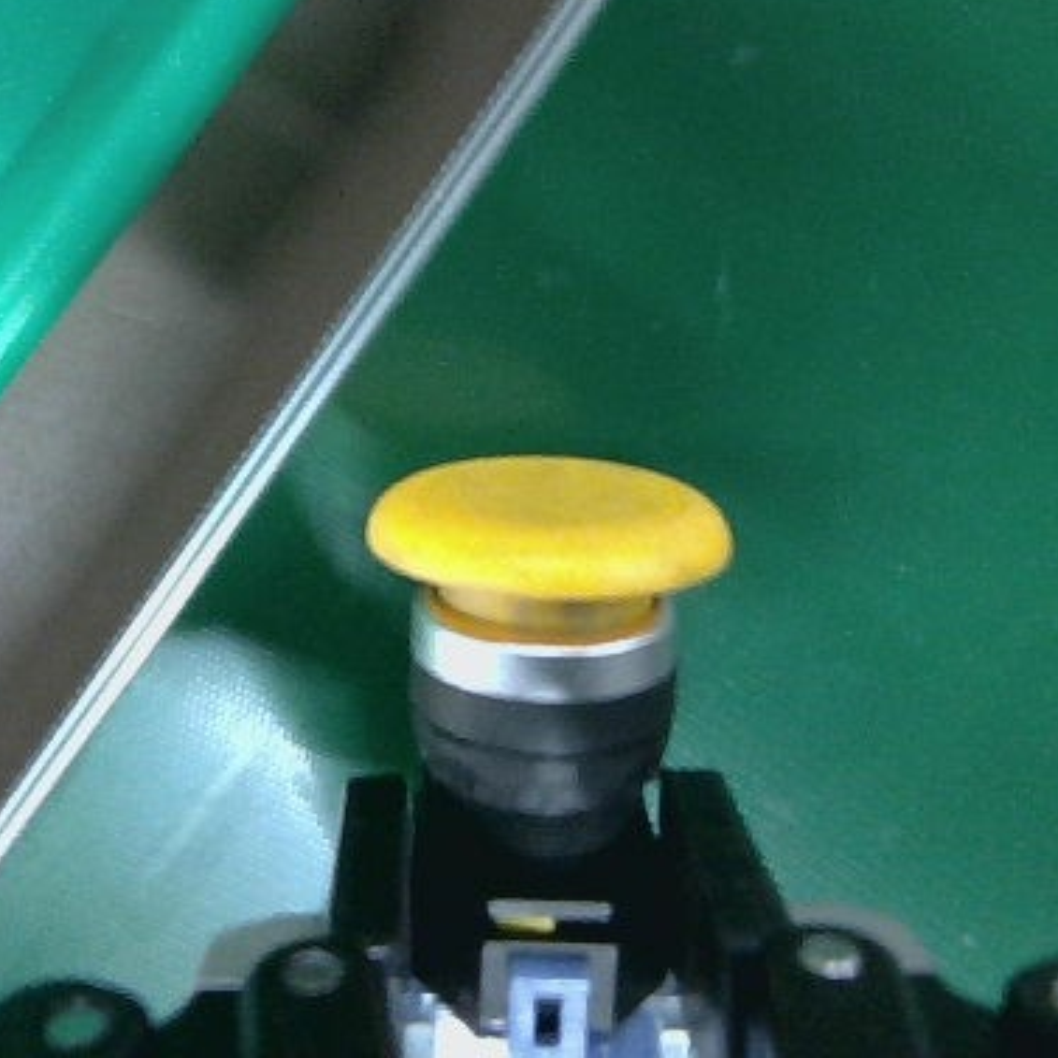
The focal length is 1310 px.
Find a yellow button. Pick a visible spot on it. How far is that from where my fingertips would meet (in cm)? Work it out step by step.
Where the fingertips would meet: pixel (531, 854), depth ~ 16.0 cm
Yellow button: pixel (526, 540), depth ~ 13.9 cm
Ahead = object depth - fingertip depth = 13.9 - 16.0 = -2.1 cm
Right of the fingertips ~ -0.2 cm
Down from the fingertips ~ -4.1 cm
Total distance = sqrt(ahead**2 + right**2 + down**2) = sqrt((-2.1)**2 + (-0.2)**2 + (-4.1)**2) = 4.6 cm
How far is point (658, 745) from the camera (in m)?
0.15
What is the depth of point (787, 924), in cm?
12.1
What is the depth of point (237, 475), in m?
0.17
